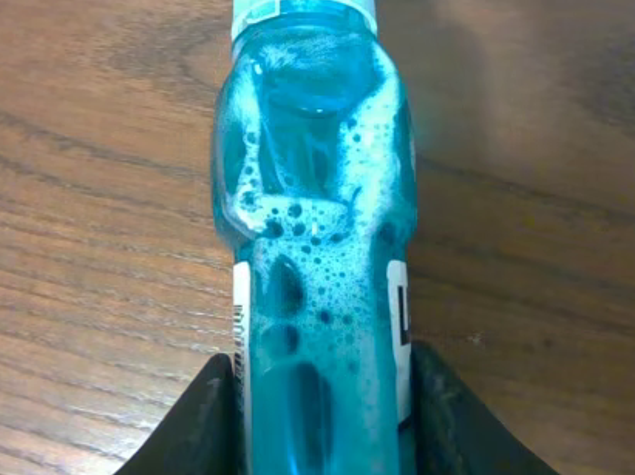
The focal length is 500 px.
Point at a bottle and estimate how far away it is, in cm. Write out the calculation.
Position in the image: (314, 151)
Edges: (213, 212), (416, 212)
Size in the image = 416 - 213 = 203 px
Physical size ≈ 3.4 cm
Depth = focal length × physical size / size in the image = 500 × 3.4 / 203 = 8.4 cm
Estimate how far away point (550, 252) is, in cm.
13.3
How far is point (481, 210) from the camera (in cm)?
13.7
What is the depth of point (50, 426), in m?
0.140
